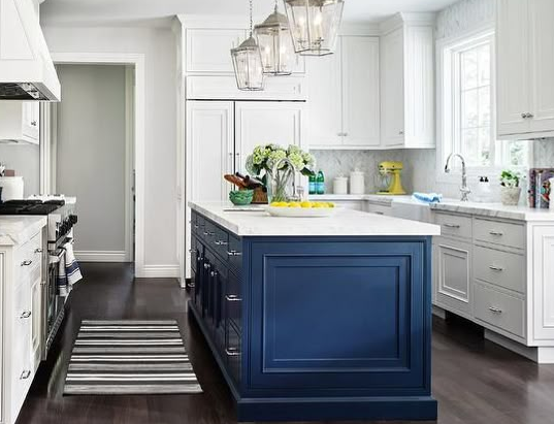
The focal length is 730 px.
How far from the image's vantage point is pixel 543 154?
5283mm

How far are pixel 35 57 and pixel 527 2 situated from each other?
10.4 ft

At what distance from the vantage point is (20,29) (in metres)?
3.83

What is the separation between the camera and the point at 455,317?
568 centimetres

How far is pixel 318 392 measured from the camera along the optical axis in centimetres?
325

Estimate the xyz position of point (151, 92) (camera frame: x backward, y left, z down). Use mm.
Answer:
(-7464, 1305, -1241)

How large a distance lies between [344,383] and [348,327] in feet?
0.81

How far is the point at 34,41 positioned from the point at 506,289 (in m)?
3.18

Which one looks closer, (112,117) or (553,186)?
(553,186)

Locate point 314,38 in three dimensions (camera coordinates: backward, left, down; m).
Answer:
(-3.42, -0.17, -0.82)

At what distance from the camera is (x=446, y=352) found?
455cm

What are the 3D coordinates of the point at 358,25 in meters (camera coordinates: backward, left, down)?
(-7.48, -0.83, -1.92)

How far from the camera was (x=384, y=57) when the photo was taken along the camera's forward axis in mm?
7475

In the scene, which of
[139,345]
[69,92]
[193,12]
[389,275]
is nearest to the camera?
[389,275]

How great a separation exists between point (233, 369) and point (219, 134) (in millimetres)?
3794

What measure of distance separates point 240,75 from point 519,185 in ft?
7.34

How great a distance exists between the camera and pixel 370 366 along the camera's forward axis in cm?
328

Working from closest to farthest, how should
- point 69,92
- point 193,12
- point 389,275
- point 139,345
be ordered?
point 389,275
point 139,345
point 193,12
point 69,92

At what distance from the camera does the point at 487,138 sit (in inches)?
244

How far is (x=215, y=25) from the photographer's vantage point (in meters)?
6.98

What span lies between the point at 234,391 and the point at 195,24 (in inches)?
176

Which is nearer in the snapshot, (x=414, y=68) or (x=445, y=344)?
(x=445, y=344)
